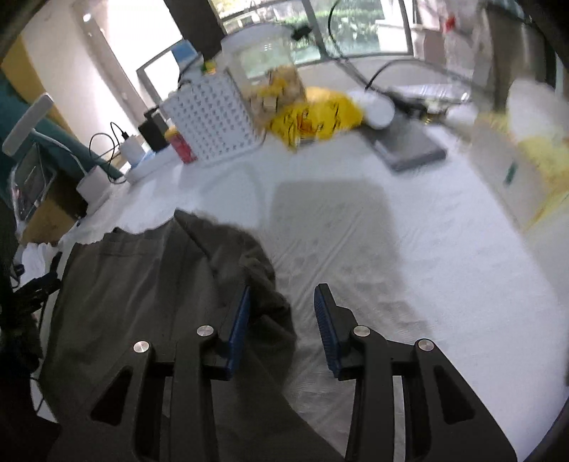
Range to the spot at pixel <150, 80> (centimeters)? 135.3
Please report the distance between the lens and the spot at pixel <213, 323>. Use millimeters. 84
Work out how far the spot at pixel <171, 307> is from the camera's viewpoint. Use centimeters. 14.8
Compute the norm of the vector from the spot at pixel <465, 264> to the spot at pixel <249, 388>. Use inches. 6.0
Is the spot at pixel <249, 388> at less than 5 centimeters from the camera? No.
